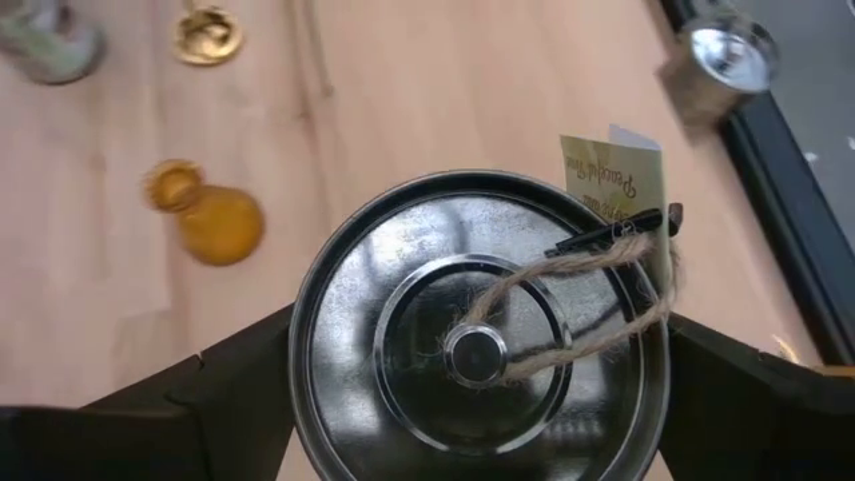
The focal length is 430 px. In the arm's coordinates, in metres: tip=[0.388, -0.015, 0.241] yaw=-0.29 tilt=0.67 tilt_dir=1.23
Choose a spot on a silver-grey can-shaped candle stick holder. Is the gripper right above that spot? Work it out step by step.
Silver-grey can-shaped candle stick holder: at (482, 333)
Going straight down, the gripper lands at: (466, 316)
Gap right in the image: about 0.000 m
Gap up in the image: about -0.006 m
Image right, in the arm's axes = (cos(yaw), sin(yaw)) = (cos(-0.29), sin(-0.29)) = (0.958, -0.286)
Image up, in the arm's axes = (-sin(yaw), cos(yaw)) = (0.286, 0.958)
Move = gap right * image right + gap up * image up = 0.000 * (0.958, -0.286) + (-0.006) * (0.286, 0.958) = (-0.002, -0.006) m
Goal = tip + move = (0.388, -0.015) + (-0.002, -0.006) = (0.386, -0.021) m
Length of the move = sqrt((-0.002)^2 + (-0.006)^2) = 0.006 m
Lined up (within 0.02 m)? 0.006 < 0.02, so yes
